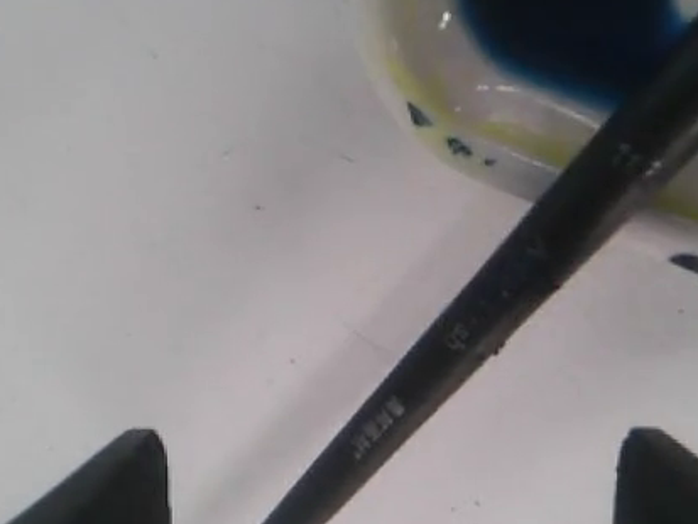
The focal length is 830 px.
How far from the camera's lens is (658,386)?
156mm

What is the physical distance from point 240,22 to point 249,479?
0.125 m

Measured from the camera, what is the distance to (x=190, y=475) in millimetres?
246

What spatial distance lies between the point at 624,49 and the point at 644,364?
6.0 centimetres

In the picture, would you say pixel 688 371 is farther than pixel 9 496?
No

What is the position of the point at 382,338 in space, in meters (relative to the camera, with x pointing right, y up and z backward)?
(0.008, -0.017, -0.185)

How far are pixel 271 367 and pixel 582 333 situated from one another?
0.268 feet

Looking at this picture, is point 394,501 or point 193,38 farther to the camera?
point 394,501

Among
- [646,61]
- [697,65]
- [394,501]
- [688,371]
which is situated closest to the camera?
[697,65]

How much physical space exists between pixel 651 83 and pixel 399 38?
0.140ft

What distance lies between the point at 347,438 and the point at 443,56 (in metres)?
0.071

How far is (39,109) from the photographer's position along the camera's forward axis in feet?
0.698

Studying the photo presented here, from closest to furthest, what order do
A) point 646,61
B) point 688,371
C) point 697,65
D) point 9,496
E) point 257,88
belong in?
point 697,65, point 646,61, point 688,371, point 257,88, point 9,496

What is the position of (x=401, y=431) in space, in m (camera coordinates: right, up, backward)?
(0.009, -0.030, -0.149)

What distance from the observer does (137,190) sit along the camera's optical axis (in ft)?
0.677

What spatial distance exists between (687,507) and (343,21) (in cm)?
10.4

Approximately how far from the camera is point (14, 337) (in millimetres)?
264

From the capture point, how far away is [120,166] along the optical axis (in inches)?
8.11

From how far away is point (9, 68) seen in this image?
0.212m

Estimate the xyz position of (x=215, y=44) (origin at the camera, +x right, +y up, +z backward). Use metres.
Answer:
(-0.028, 0.045, -0.175)

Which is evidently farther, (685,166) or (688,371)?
(688,371)

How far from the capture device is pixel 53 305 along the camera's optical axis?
0.246 m

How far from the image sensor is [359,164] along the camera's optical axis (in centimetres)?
16.8
